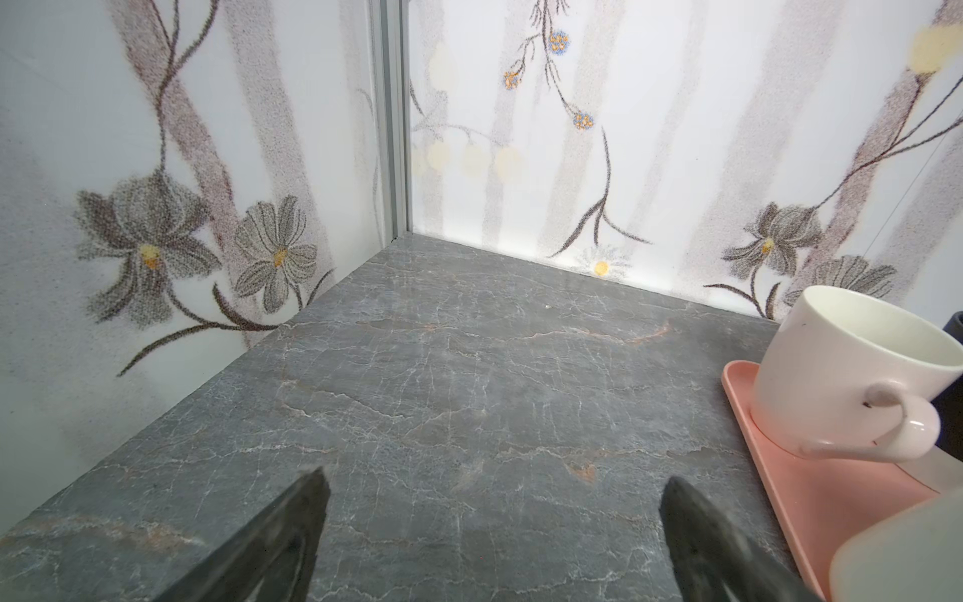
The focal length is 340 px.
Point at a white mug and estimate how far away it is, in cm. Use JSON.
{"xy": [857, 362], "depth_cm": 19.8}
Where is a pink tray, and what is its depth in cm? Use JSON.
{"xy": [830, 498], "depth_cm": 22.6}
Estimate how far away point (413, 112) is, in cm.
45.6
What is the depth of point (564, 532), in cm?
19.6
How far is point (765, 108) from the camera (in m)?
0.36
